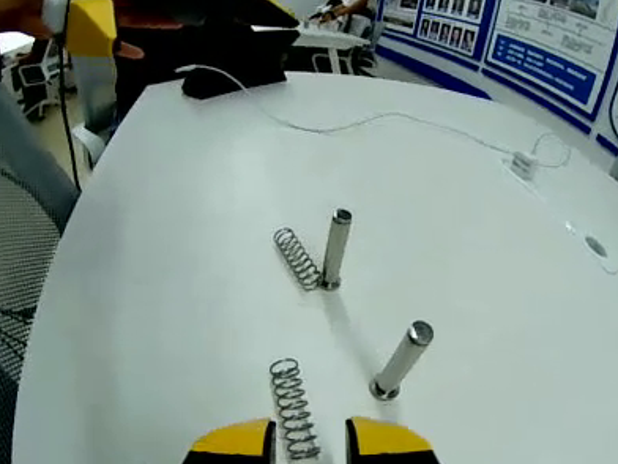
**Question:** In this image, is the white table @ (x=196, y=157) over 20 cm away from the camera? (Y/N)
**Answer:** Y.

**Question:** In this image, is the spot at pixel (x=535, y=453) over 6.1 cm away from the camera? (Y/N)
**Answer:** Y.

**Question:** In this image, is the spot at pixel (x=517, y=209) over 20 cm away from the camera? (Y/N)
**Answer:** Y.

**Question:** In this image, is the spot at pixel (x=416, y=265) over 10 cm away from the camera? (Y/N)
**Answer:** Y.

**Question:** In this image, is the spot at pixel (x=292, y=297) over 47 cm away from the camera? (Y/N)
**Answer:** N.

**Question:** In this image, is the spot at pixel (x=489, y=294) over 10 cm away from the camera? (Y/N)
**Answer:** Y.

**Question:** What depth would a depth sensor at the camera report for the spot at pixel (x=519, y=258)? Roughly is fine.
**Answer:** 28 cm.

